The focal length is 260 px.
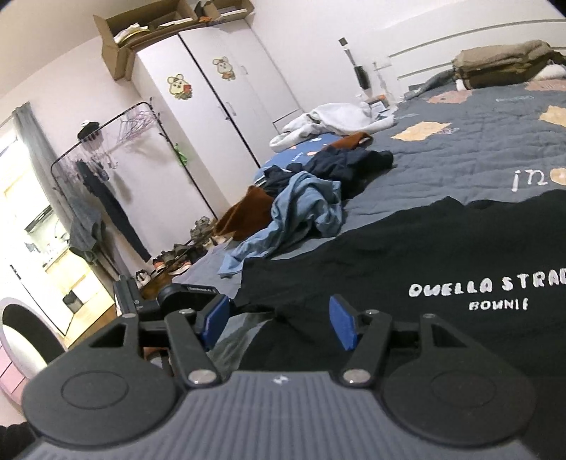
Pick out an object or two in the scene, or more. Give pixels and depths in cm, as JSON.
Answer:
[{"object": "clothes rack", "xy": [113, 119], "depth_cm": 174.1}, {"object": "wardrobe", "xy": [219, 106], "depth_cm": 194.4}, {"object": "black t-shirt", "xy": [407, 255], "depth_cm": 32.6}, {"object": "grey quilted bed", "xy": [471, 149], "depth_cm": 48.2}]

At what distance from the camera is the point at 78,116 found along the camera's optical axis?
1676mm

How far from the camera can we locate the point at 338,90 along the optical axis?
1980 millimetres

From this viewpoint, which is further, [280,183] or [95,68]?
[95,68]

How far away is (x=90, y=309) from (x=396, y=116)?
10.710ft

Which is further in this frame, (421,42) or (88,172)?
(88,172)

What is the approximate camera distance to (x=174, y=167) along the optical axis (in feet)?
7.280

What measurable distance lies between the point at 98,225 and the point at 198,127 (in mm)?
1106

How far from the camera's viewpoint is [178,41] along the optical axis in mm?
1644

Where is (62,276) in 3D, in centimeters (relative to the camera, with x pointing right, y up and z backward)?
(-278.7, -50.5, -249.9)

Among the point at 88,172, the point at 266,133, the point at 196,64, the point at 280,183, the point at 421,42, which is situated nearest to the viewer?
the point at 280,183

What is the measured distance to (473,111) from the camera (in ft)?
2.208

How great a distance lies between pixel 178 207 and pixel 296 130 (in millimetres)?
1518

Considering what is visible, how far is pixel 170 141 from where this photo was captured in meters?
2.064

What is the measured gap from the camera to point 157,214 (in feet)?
7.155

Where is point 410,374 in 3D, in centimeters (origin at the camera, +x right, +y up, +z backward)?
(3.2, -3.3, -5.2)

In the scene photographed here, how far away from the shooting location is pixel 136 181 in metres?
2.048

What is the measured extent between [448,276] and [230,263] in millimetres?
445
